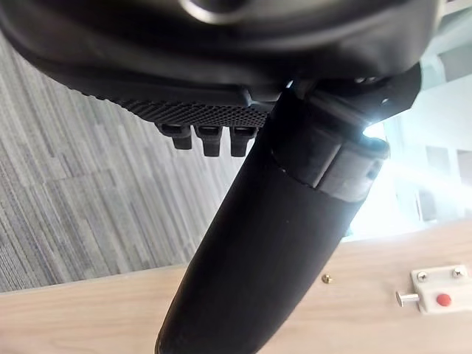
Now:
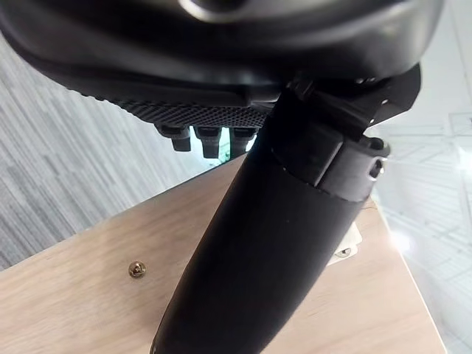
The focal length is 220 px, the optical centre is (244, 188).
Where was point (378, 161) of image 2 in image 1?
on the gripper
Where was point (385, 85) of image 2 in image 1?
on the gripper
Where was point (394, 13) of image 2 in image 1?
on the gripper
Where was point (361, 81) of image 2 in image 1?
on the gripper
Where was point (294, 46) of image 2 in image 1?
on the gripper
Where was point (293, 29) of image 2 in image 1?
on the gripper
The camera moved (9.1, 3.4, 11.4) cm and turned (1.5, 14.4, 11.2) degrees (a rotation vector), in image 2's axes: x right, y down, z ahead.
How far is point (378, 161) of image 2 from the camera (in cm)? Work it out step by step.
Same point in image 1: it moves with the camera, so can't triangulate
Estimated depth ≈ 4.7 cm
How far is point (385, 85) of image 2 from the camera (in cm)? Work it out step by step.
Same point in image 1: it moves with the camera, so can't triangulate
Estimated depth ≈ 5.1 cm
